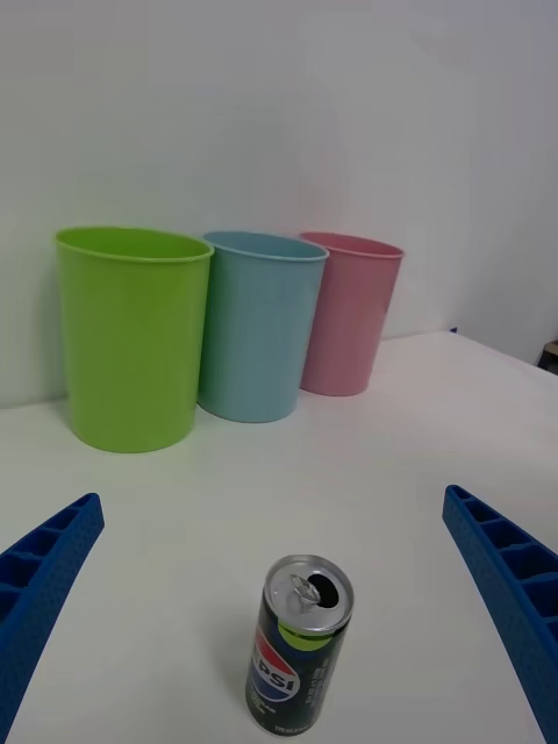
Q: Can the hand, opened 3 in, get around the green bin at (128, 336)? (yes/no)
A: no
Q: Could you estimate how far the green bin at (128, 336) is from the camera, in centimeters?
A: 45 cm
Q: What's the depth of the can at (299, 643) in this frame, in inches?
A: 10 in
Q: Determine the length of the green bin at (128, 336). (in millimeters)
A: 269 mm
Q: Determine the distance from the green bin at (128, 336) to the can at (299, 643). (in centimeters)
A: 32 cm
